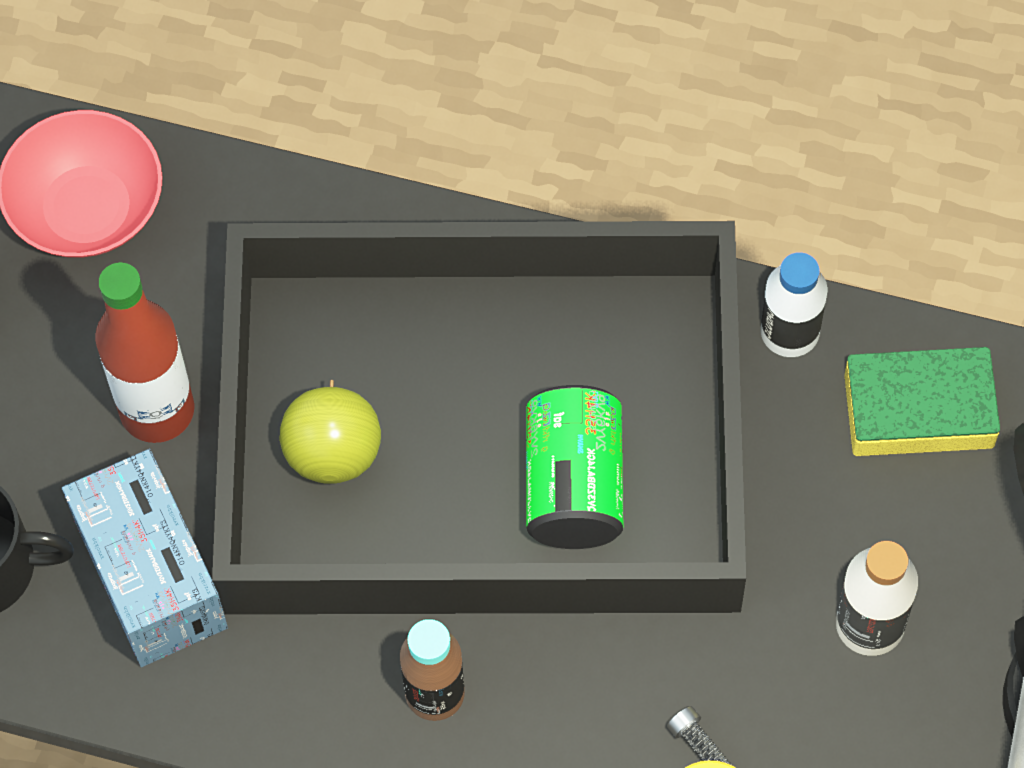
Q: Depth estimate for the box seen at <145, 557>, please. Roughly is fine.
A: 2.3 m.
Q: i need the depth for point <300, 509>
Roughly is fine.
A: 2.4 m.
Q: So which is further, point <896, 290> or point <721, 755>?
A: Point <896, 290>.
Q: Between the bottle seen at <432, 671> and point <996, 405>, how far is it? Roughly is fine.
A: 0.5 m.
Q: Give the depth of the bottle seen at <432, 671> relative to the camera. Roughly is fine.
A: 2.3 m.
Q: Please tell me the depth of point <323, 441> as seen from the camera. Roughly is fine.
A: 2.4 m.
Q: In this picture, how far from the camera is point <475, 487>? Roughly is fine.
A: 2.4 m.
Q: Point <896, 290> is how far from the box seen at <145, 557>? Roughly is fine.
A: 1.1 m.
